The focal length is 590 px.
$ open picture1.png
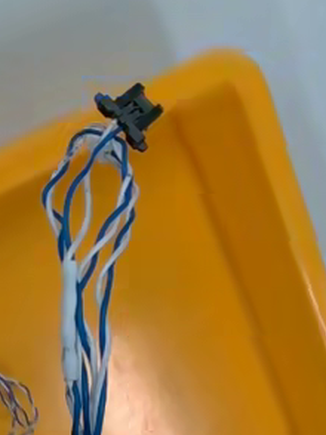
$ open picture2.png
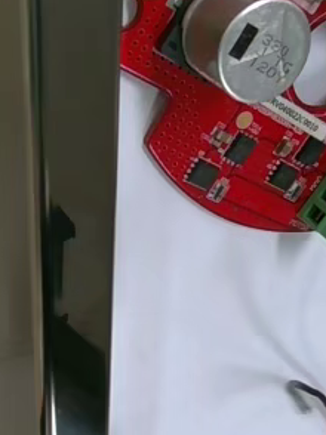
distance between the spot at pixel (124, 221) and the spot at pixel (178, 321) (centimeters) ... 3.2
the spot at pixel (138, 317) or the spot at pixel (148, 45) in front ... spot at pixel (148, 45)
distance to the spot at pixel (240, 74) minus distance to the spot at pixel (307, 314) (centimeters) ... -5.8
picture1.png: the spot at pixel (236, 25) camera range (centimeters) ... 35.2
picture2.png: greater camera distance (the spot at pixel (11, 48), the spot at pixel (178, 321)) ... spot at pixel (178, 321)
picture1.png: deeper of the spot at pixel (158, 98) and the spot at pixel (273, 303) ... spot at pixel (273, 303)
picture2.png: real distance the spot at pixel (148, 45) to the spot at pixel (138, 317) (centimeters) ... 5.9
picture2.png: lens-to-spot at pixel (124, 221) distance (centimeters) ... 12.1
